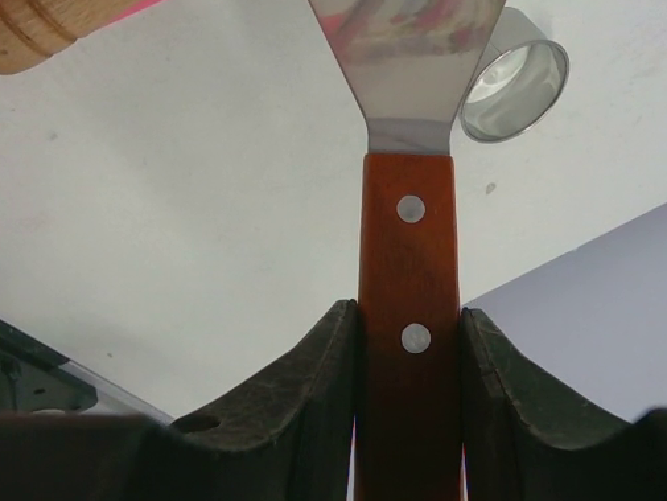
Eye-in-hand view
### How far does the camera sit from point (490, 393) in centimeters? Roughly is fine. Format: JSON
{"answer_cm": 8}

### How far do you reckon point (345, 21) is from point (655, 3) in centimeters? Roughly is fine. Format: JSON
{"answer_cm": 30}

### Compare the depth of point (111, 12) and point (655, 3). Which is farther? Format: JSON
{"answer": "point (655, 3)"}

